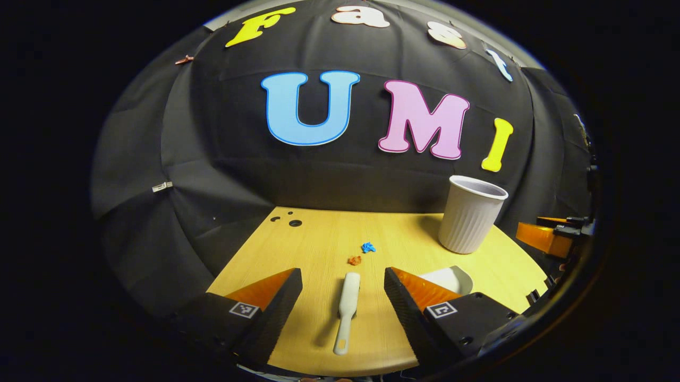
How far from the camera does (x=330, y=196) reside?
2.251 feet

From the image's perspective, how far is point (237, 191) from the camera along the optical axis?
67.7 centimetres

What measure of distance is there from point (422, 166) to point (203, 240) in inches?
39.38

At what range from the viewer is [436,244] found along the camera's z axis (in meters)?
0.505

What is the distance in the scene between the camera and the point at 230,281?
1.068 feet

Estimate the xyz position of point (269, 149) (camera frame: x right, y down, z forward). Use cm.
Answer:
(-26.9, -19.6, 59.2)

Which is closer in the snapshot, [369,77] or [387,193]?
[369,77]

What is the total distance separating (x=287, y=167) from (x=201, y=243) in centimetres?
56.5

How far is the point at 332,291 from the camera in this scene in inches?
13.72

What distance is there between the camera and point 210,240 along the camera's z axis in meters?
0.576

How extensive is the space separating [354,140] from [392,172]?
0.639 ft

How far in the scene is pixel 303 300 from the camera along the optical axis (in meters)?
0.314

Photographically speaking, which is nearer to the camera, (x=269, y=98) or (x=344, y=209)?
(x=269, y=98)

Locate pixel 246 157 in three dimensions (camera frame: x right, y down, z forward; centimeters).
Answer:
(-38.3, -17.3, 61.0)

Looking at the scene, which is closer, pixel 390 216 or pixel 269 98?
pixel 269 98

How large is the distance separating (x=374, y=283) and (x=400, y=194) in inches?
16.34

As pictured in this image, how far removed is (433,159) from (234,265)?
796mm

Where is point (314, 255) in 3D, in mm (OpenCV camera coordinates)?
(-75, 209, 473)

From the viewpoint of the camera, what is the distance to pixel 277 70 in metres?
0.430

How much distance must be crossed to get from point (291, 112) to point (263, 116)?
11.3 centimetres

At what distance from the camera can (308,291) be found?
0.342 metres
